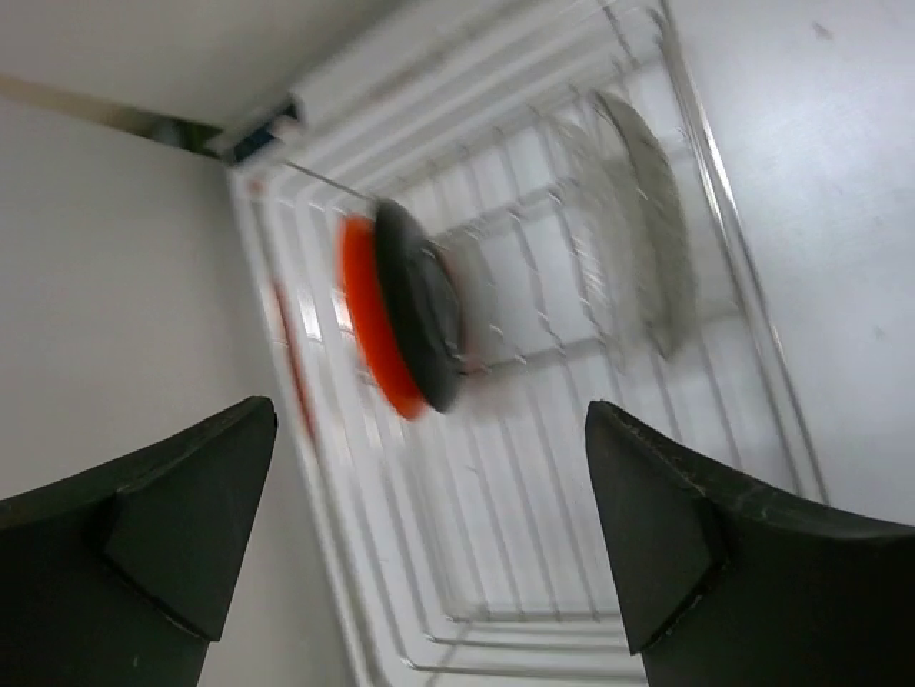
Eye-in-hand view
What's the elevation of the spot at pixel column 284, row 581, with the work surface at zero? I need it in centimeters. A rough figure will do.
2 centimeters
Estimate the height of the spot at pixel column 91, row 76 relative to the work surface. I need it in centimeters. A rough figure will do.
12 centimeters
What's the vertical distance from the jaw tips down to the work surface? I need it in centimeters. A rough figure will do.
27 centimeters
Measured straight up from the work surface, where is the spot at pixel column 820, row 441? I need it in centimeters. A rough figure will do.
0 centimeters
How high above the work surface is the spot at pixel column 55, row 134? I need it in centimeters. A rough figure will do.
14 centimeters
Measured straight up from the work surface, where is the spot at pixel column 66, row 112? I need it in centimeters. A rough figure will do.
12 centimeters
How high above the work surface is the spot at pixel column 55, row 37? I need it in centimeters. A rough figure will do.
16 centimeters
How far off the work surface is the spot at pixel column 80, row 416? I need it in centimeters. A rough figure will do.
17 centimeters
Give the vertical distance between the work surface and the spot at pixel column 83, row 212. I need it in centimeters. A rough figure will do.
13 centimeters
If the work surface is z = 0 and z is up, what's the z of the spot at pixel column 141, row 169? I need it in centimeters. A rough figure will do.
7 centimeters
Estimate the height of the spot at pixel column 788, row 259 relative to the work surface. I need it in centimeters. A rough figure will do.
0 centimeters
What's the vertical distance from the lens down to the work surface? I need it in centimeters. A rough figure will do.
39 centimeters
